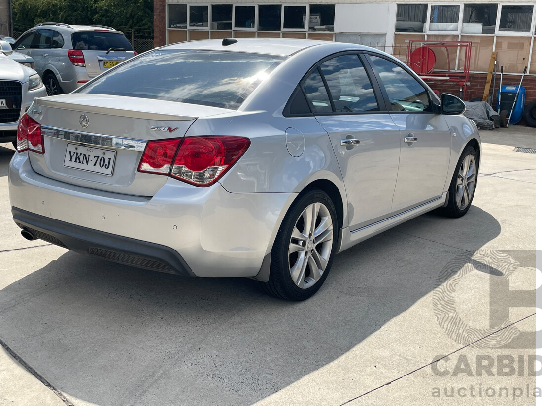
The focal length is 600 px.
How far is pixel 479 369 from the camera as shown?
3.09 meters

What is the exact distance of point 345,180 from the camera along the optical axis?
3.91m

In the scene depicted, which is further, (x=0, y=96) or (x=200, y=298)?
(x=0, y=96)

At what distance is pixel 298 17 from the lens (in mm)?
19323

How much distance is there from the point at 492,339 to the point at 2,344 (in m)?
2.66

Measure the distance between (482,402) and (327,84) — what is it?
2.16 meters

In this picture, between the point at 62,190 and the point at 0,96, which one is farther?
the point at 0,96

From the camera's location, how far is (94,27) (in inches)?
508

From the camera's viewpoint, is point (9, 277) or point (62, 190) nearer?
point (62, 190)

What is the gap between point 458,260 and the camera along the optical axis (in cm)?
472

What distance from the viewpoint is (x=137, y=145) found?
3098mm

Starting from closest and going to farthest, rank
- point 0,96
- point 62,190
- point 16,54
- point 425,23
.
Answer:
1. point 62,190
2. point 0,96
3. point 16,54
4. point 425,23

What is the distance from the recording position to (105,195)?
320cm

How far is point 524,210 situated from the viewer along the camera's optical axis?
6.33m

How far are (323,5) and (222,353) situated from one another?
17257mm

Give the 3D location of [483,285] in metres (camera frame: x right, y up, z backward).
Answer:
(1.49, -0.58, -4.22)

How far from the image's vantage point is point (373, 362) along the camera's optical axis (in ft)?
10.1

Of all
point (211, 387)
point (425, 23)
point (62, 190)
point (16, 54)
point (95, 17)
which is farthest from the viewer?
point (95, 17)

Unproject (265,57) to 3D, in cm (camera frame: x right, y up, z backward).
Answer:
(-4, 93, -383)

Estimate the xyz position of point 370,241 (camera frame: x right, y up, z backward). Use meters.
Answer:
(0.84, -0.33, -5.11)

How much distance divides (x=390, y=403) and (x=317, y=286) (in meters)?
1.24

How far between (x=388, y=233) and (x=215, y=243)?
260 centimetres

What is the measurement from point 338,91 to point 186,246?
1646 mm
